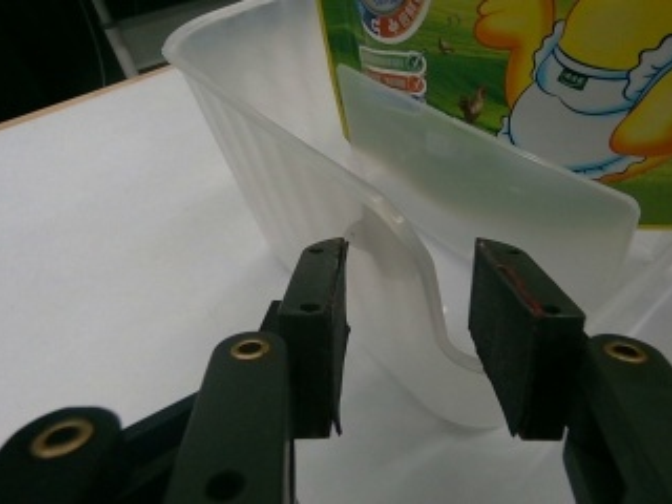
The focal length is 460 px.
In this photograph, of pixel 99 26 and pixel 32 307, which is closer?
pixel 32 307

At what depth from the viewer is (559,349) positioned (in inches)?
2.70

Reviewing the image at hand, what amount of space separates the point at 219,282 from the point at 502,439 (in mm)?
125

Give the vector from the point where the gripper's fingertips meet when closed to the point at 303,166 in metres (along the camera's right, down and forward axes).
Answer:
(-0.024, -0.026, -0.013)

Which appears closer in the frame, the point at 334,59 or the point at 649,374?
the point at 649,374

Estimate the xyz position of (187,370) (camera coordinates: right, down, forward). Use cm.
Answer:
(-5.3, 4.3, 16.7)

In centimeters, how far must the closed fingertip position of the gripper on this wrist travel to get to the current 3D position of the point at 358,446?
5.9

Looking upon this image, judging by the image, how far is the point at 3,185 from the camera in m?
0.27

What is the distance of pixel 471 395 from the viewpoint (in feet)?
0.33

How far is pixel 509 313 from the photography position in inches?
3.09

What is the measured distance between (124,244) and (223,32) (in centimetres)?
11.1

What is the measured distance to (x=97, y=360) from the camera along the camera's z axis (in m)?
0.18

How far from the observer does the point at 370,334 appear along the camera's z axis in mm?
142

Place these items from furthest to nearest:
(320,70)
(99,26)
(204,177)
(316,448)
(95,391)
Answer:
(99,26) → (204,177) → (320,70) → (95,391) → (316,448)

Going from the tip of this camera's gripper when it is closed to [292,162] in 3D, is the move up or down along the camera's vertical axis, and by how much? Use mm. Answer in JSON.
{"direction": "up", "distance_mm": 28}

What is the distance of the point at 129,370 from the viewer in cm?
17.1

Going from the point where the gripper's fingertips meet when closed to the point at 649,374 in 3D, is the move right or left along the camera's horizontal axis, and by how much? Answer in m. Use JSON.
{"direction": "right", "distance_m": 0.026}

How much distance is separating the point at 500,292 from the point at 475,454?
0.238 feet

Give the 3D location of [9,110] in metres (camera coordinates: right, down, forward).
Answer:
(-0.942, -0.411, 1.375)

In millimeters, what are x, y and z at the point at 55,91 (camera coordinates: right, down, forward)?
(-835, -481, 1411)

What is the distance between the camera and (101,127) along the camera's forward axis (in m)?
0.31

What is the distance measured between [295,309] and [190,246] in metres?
0.15

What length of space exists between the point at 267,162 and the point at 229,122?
0.02 metres

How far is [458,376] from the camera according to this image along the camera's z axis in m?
0.10

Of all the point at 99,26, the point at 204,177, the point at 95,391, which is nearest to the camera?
the point at 95,391

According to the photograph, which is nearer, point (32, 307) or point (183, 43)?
point (183, 43)

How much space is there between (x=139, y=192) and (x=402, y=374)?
179mm
